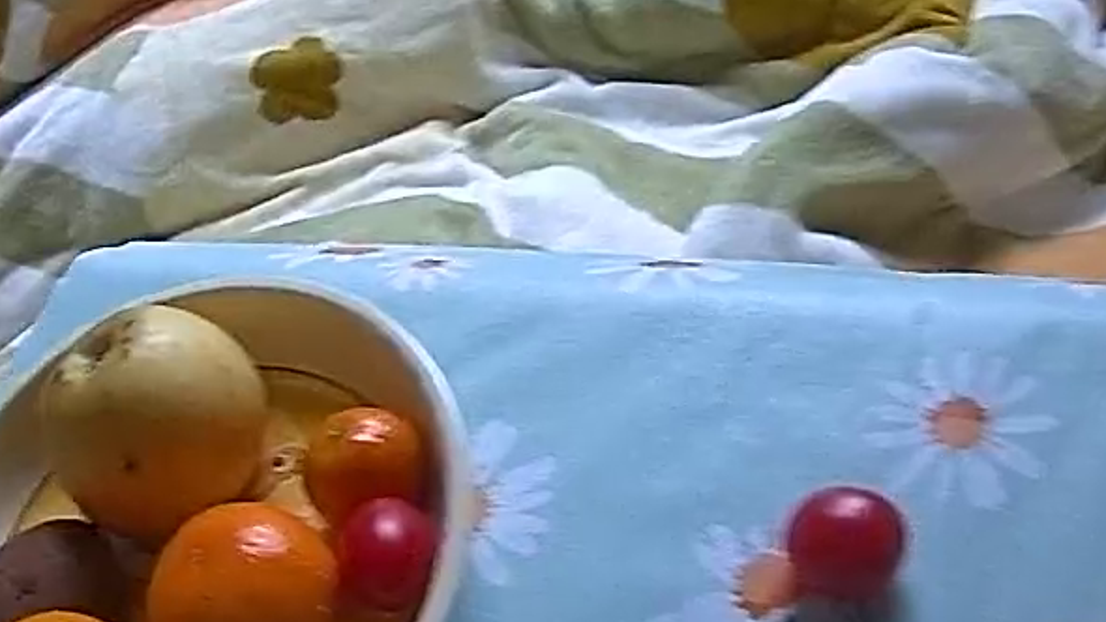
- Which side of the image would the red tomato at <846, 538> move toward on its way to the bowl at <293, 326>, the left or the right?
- left
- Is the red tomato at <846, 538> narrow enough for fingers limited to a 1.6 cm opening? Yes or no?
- no
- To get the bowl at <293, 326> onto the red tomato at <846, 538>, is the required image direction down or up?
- down
